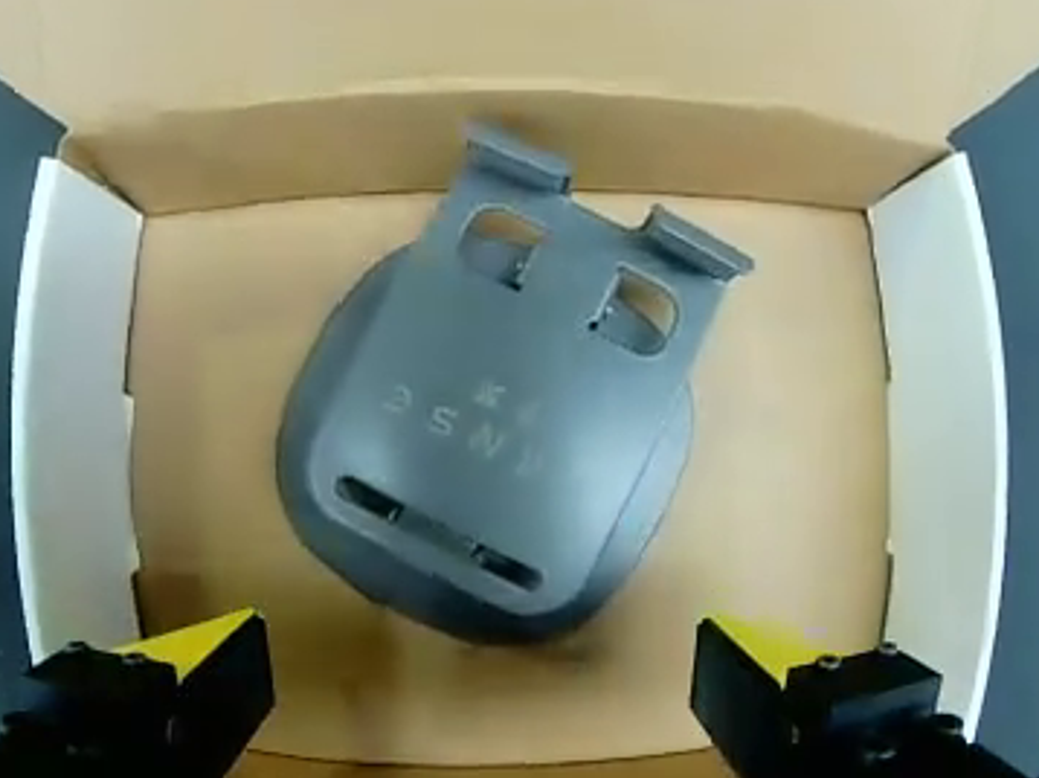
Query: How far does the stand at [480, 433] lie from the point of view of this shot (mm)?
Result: about 107 mm
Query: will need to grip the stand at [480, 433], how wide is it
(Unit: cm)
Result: about 7.9 cm
